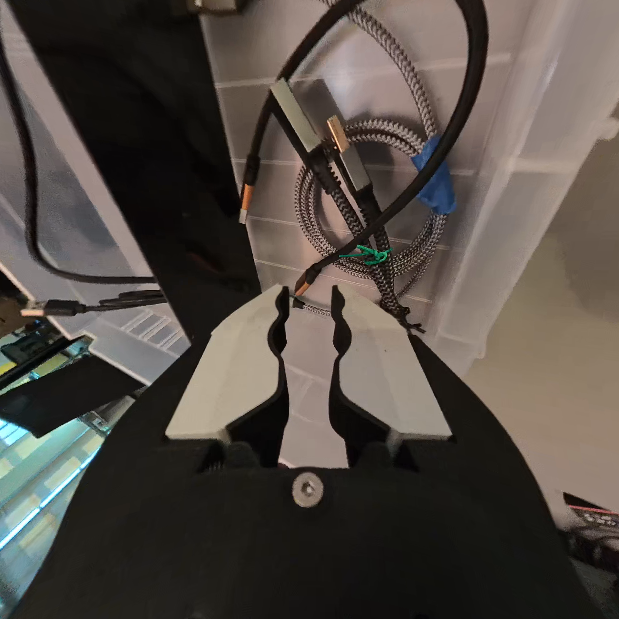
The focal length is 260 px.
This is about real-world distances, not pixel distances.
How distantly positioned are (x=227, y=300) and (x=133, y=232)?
7.4cm

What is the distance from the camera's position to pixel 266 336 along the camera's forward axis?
0.302ft

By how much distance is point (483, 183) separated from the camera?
3.41 inches

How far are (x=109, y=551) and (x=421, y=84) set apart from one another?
0.15 m

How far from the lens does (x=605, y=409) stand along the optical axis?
0.14 metres

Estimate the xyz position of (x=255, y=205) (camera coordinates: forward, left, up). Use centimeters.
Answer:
(16.9, 3.5, 6.8)

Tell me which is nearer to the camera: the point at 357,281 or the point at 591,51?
the point at 591,51

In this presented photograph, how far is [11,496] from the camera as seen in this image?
4132 millimetres

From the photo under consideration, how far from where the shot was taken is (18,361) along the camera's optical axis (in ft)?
15.14

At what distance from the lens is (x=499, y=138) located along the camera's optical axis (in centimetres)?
9.1

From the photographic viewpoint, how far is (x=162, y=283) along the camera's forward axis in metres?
0.14

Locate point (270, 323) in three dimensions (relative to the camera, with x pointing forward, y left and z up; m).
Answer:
(0.098, 0.015, -0.005)

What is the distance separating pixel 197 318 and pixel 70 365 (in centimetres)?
89.3

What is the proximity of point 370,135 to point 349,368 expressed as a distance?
0.10m

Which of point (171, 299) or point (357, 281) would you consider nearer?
point (171, 299)

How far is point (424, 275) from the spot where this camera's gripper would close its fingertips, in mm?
64

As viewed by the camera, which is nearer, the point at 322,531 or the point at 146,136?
the point at 322,531

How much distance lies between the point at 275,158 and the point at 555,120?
12.1 cm

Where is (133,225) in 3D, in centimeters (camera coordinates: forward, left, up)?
(11.7, 7.9, 3.8)

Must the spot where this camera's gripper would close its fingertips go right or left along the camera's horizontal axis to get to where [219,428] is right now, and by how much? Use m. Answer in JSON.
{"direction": "left", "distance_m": 0.022}

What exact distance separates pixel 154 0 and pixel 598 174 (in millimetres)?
179

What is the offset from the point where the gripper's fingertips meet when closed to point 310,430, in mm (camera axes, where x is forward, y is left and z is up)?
(8, 0, -81)

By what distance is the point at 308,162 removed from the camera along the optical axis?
0.379 feet

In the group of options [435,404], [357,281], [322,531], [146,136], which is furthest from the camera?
[357,281]

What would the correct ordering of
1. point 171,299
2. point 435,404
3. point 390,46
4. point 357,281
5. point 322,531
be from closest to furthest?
point 322,531 < point 435,404 < point 390,46 < point 171,299 < point 357,281

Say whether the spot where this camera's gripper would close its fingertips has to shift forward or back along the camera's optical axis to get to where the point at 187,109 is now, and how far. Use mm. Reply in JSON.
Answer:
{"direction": "back", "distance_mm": 18}

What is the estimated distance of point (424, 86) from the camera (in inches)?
3.88
